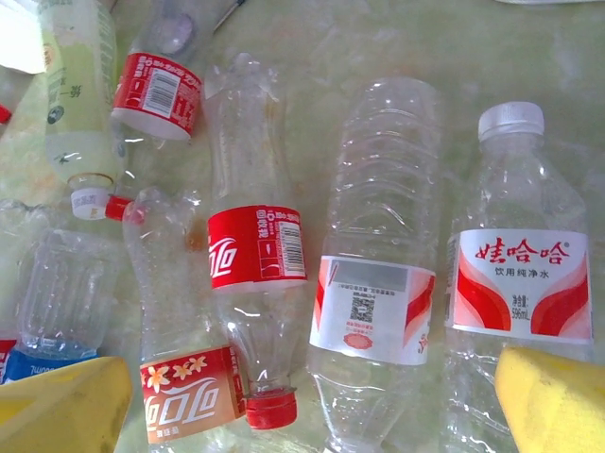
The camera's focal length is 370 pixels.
Q: Would a coin placed midway between the white-capped bottle at pixel (526, 265) and the ribbed bottle at pixel (383, 265) be on the left of the ribbed bottle at pixel (383, 265) in the photo?
A: no
Q: From the camera's view, is it untrue that the ribbed bottle at pixel (383, 265) is not to the left of the white-capped bottle at pixel (526, 265)?
A: yes
